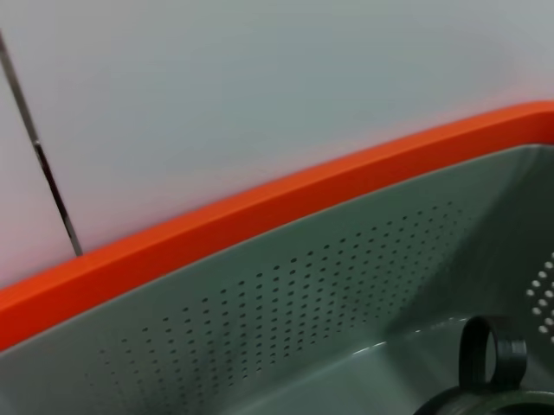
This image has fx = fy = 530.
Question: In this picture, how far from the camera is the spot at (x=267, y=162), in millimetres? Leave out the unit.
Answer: 231

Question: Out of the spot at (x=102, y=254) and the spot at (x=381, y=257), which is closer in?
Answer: spot at (x=102, y=254)

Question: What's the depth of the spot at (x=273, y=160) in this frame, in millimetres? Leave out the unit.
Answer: 232

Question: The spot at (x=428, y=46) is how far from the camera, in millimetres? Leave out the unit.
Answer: 227

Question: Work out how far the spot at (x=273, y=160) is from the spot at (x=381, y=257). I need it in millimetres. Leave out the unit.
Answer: 111

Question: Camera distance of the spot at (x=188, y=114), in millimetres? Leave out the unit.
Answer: 197

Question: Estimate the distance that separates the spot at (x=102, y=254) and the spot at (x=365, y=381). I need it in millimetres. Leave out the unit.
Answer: 227

